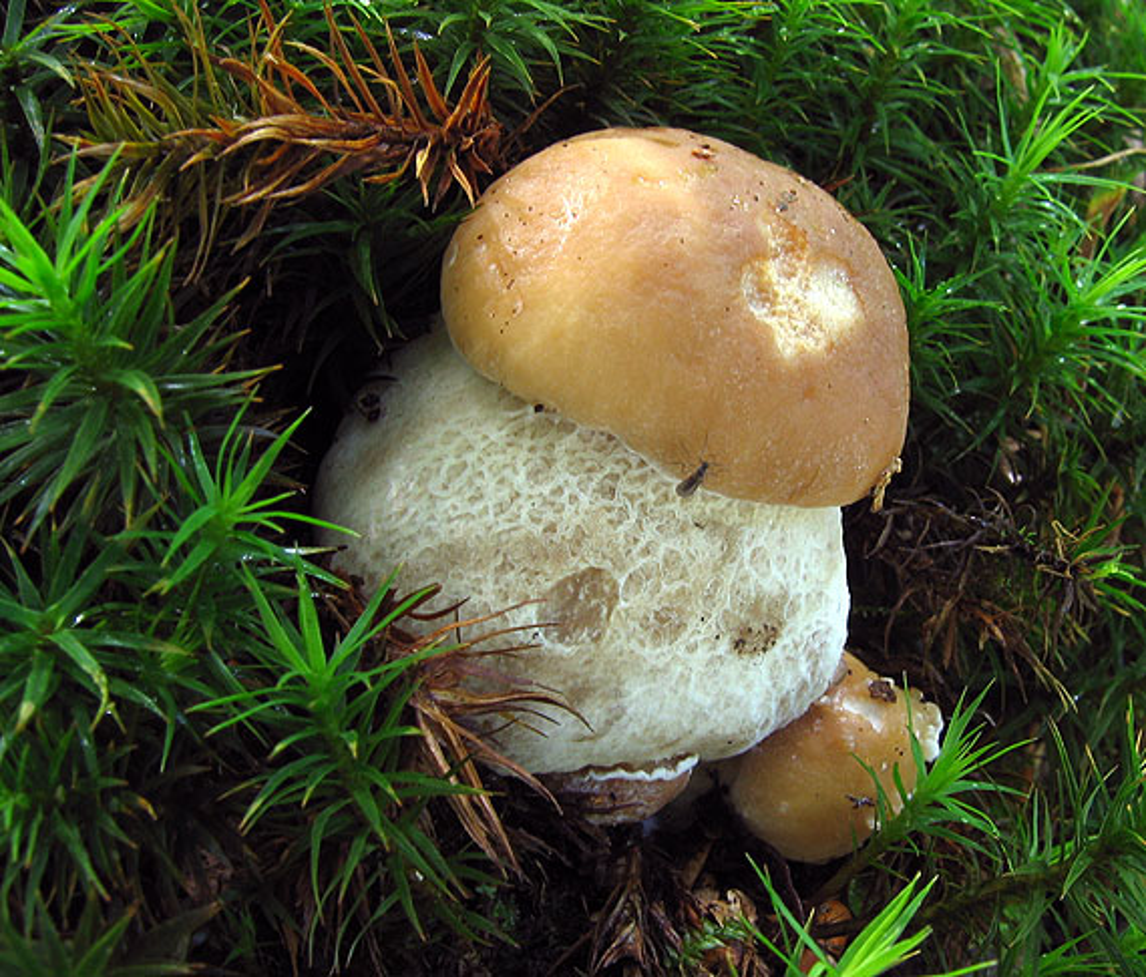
What width must the gripper clear to close on the mushroom located at (636, 449)? Measure in inches. Digits only. Answer: 2.6
How far does the brown mushroom cap located at (688, 314) extend at its longest? Measure in inches. Digits only. Answer: 2.2
The mushroom located at (636, 449) — depth? Measure in inches. Digits only. Answer: 6.5
